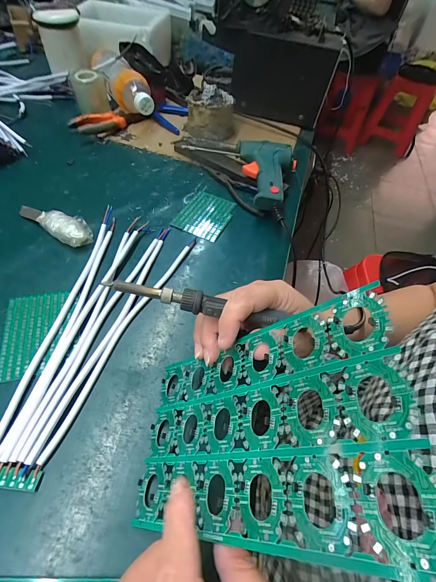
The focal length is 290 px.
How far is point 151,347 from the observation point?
295 mm

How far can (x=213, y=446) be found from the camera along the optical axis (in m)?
0.192

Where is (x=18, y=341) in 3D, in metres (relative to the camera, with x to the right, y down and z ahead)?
(-0.196, 0.050, 0.286)

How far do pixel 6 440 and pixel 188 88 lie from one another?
66.3 centimetres

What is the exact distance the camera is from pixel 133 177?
18.31 inches

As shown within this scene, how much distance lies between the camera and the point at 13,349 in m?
0.281

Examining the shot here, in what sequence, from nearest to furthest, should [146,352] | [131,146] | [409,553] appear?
[409,553] → [146,352] → [131,146]

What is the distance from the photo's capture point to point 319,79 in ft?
2.486

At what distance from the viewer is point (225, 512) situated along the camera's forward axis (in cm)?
16.2

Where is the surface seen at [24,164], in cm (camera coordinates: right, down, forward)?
(-30.9, -20.1, 46.4)

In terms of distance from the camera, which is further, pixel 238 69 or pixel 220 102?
pixel 238 69

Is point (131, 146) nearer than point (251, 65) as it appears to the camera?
Yes

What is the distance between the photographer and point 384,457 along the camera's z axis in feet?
0.391

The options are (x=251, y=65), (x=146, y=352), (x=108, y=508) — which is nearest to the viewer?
(x=108, y=508)

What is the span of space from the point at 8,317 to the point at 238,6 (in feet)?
2.001

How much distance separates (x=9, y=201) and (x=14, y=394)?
0.288 m

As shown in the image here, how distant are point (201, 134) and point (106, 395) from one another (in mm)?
481

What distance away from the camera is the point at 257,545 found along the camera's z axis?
141 millimetres

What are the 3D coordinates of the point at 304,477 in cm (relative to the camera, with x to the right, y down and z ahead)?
(4.1, 8.9, 13.9)

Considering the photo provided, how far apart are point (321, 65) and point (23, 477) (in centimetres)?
91.3

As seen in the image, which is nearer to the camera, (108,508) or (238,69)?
(108,508)

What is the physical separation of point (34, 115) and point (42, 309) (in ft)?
1.476

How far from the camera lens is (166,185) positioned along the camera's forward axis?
46.6 centimetres
